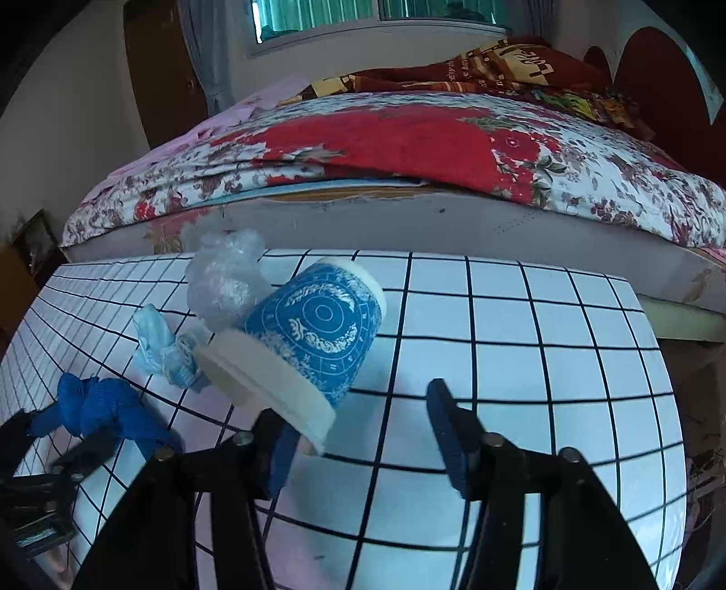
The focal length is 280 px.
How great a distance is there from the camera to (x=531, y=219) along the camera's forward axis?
219 millimetres

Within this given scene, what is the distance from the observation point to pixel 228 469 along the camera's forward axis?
62mm

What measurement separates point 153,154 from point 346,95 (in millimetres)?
615

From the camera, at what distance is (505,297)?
177 mm

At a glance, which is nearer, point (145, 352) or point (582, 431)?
point (582, 431)

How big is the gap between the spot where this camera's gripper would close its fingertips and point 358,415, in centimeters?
2.0

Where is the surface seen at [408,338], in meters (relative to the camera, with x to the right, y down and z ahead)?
(0.026, 0.016, 0.166)

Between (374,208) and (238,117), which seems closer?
(374,208)

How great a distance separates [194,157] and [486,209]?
15.00 inches

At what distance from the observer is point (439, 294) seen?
186 millimetres

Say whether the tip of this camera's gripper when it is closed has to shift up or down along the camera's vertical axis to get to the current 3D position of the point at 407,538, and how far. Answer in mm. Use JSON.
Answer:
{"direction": "down", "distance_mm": 63}

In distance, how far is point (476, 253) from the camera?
249 mm

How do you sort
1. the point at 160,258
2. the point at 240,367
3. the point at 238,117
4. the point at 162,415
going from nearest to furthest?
the point at 240,367 < the point at 162,415 < the point at 160,258 < the point at 238,117

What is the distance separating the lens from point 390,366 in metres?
0.155

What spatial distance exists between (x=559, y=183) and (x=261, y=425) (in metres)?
0.289

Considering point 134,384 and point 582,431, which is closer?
point 582,431

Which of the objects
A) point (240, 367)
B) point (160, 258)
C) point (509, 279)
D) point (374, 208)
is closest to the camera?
point (240, 367)

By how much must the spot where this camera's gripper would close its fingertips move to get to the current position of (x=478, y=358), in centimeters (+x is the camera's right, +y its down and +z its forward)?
(6.4, -1.0, 2.1)

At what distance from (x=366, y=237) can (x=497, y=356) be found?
0.174 metres

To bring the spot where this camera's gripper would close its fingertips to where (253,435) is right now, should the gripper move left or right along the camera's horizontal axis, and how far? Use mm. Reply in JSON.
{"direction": "left", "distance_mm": 36}

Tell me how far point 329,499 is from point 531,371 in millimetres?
128

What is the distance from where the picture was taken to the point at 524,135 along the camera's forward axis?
213mm

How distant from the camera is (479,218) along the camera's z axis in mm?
232

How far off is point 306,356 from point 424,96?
0.638 metres

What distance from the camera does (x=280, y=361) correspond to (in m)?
0.087

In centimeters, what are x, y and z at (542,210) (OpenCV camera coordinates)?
(16.7, -9.7, 21.2)

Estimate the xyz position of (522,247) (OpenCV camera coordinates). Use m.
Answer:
(0.151, -0.063, 0.234)
